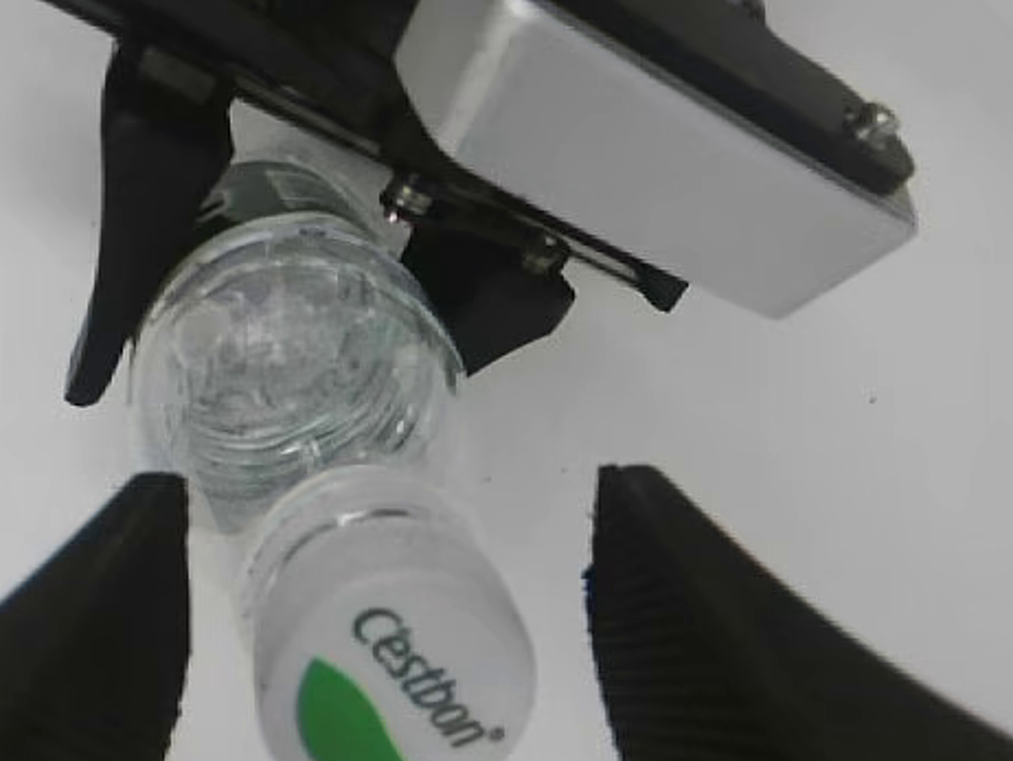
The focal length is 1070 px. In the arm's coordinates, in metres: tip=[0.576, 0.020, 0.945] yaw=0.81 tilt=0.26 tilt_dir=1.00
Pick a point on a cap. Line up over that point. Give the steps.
Cap: at (384, 663)
Spot straight below the gripper: (386, 531)
Gap right in the image ~ -0.002 m
Gap up in the image ~ -0.014 m
Image right, in the arm's axes = (cos(yaw), sin(yaw)) = (cos(0.81), sin(0.81)) = (0.689, 0.724)
Image up, in the arm's axes = (-sin(yaw), cos(yaw)) = (-0.724, 0.689)
Move = gap right * image right + gap up * image up = -0.002 * (0.689, 0.724) + (-0.014) * (-0.724, 0.689) = (0.009, -0.011) m
New position = tip + move = (0.576, 0.020) + (0.009, -0.011) = (0.585, 0.009) m
Length of the move = sqrt(0.009**2 + (-0.011)**2) = 0.014 m
Lined up to begin with (within 0.02 m)? 0.014 < 0.02, so yes
